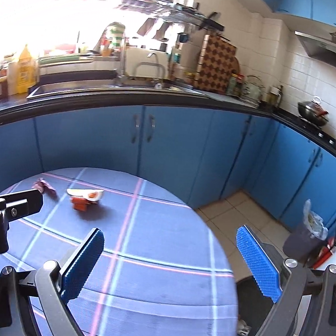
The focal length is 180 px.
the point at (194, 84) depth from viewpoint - 112.2 centimeters
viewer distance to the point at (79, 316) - 15.5 centimeters
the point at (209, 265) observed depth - 27.1 centimeters
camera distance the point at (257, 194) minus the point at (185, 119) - 68.2 centimeters
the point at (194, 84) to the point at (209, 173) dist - 63.5 centimeters
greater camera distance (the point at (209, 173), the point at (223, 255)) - the point at (209, 173)
